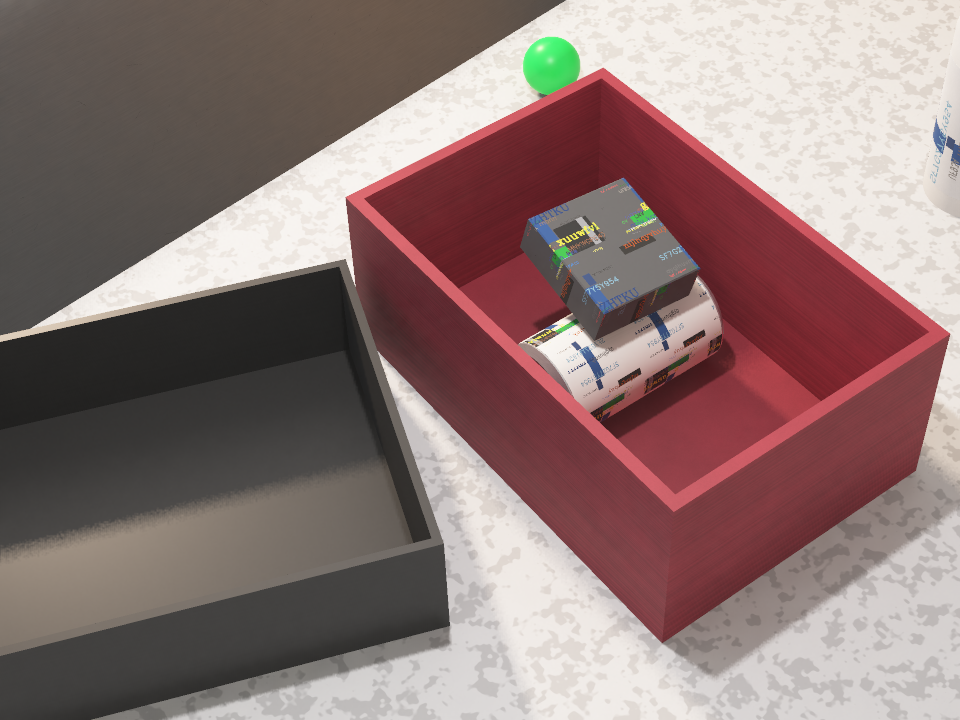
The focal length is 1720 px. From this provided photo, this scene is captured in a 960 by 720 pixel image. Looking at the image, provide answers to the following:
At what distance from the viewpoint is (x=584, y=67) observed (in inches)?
51.37

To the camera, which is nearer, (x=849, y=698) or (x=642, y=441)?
(x=849, y=698)

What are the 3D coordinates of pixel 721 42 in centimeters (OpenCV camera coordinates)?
(18.5, -24.3, 132.1)

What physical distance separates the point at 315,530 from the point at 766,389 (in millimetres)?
295

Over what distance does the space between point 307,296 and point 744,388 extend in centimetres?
27.8

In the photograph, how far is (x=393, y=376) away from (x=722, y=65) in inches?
15.37

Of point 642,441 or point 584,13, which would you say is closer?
point 642,441

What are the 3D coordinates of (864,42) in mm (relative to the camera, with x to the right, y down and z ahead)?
(293, -242, 1316)

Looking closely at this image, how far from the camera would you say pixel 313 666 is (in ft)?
3.130

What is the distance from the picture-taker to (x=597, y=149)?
3.766 feet

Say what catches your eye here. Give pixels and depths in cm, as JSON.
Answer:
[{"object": "ball", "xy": [551, 64], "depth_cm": 125.2}]

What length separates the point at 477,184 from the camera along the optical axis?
1092 millimetres

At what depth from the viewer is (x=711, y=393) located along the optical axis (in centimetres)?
107.7

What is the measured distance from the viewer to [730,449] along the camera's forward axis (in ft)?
3.432

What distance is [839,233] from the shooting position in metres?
1.175

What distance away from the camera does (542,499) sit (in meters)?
1.003

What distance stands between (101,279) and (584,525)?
2.213 feet

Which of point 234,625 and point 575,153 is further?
point 575,153
